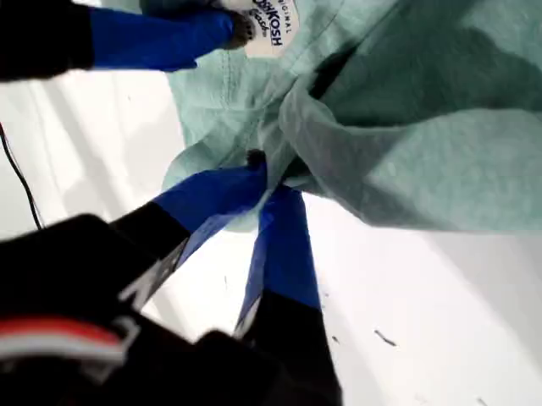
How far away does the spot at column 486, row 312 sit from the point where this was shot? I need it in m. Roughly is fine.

0.18 metres.

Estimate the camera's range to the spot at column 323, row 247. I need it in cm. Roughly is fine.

23 centimetres.

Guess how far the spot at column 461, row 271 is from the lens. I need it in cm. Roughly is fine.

18 centimetres.

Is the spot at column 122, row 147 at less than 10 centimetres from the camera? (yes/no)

No.

